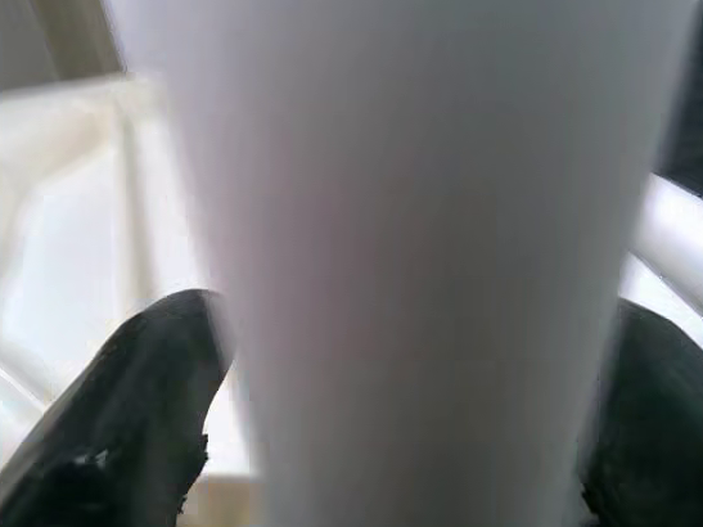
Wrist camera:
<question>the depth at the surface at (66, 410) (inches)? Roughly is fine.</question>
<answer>2 inches.</answer>
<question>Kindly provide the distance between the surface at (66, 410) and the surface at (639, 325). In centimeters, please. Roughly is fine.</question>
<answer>7 centimeters.</answer>
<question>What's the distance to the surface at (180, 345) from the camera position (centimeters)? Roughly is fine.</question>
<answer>8 centimeters.</answer>
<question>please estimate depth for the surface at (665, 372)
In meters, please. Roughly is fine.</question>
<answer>0.07 meters.</answer>
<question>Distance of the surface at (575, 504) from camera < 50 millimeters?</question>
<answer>No.</answer>
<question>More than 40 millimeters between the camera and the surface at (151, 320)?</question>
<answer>Yes.</answer>
